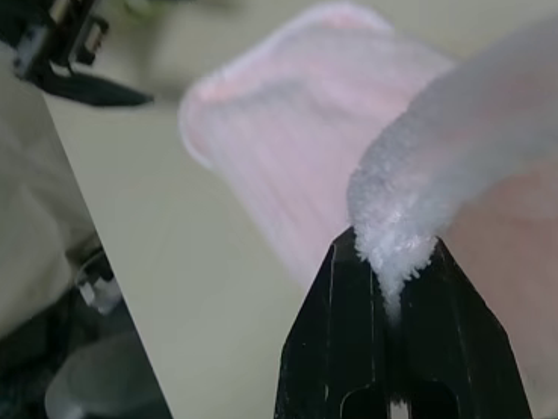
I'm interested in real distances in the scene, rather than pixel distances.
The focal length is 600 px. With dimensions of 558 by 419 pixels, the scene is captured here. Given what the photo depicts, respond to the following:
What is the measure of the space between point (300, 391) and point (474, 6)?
0.320m

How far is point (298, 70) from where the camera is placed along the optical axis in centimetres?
37.6

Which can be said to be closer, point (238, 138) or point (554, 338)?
point (554, 338)

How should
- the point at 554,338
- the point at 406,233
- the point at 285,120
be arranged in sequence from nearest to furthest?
the point at 406,233
the point at 554,338
the point at 285,120

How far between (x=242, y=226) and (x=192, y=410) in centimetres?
10.4

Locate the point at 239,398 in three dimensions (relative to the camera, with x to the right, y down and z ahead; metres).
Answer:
(-0.019, 0.095, 0.303)

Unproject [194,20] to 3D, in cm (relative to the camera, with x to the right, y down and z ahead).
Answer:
(-6.5, -14.5, 45.9)

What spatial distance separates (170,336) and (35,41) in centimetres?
19.7

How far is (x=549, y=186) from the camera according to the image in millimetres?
267

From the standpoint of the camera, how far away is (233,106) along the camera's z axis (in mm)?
389

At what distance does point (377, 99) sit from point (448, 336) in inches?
10.20

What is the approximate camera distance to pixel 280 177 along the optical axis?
1.135 feet

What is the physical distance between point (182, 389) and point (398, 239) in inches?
9.45

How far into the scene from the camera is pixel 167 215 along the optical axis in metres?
0.381

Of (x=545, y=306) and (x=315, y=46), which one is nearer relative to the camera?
(x=545, y=306)

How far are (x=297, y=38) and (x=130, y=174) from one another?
0.477ft

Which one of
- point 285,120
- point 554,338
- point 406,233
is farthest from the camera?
point 285,120

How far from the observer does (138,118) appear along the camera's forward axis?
1.426 ft

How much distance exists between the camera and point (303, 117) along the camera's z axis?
0.354 meters

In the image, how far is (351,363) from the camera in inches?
3.43

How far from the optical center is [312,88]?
1.186 ft

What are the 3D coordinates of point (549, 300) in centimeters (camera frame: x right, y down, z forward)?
(11.9, 4.0, 25.5)

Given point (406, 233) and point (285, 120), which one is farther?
point (285, 120)
